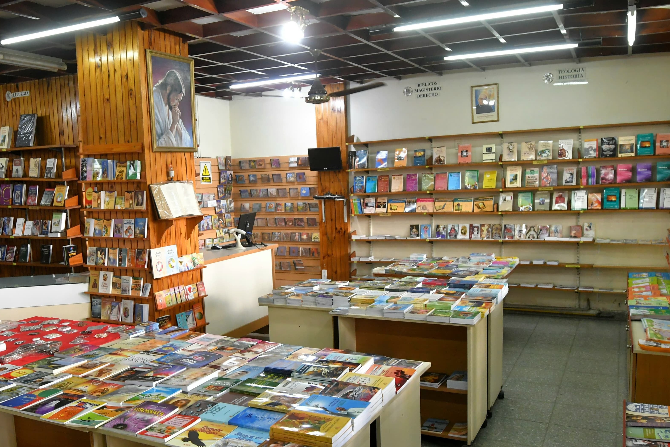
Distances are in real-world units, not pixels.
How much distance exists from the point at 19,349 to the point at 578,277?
758cm

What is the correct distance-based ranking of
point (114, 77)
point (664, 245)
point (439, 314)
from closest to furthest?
point (439, 314) < point (114, 77) < point (664, 245)

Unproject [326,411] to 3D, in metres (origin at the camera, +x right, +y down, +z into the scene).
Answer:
(-0.04, 0.81, 2.35)

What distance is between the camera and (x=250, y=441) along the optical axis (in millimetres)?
2150

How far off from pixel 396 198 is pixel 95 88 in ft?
17.7

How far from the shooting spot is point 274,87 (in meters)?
9.89

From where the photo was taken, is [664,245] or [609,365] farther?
[664,245]

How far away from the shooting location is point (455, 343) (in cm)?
438

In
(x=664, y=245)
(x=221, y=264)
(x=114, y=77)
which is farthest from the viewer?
(x=664, y=245)

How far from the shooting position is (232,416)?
238 cm

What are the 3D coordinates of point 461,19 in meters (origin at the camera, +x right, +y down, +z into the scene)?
(1.22, -1.97, 5.57)

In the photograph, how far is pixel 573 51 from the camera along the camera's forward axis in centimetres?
769

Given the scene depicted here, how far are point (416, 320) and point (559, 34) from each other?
189 inches

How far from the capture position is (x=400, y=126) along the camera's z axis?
949 centimetres

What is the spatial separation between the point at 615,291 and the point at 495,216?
2.00 m

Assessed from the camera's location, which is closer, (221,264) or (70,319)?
(70,319)

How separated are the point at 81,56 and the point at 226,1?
1.71 meters

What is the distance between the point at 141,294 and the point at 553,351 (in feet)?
15.3

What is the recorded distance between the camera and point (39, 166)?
304 inches

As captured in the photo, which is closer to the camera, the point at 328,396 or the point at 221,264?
the point at 328,396

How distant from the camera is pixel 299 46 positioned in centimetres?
684

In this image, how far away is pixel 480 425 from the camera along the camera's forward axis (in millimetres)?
4278

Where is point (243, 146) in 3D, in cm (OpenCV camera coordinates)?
(-180, -150, 1087)
